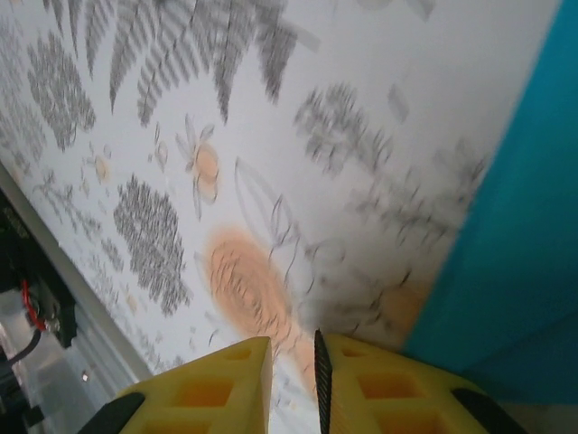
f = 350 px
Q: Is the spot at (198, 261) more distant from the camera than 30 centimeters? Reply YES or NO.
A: NO
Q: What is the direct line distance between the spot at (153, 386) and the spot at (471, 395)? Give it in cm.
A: About 6 centimeters apart.
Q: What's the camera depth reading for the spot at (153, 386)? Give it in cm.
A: Looks like 6 centimeters.
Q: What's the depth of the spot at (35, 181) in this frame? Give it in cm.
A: The spot at (35, 181) sits about 24 centimeters away.
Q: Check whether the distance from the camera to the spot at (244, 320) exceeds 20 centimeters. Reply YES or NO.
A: NO
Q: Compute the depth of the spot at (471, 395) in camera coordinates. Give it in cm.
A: It's roughly 6 centimeters from the lens.
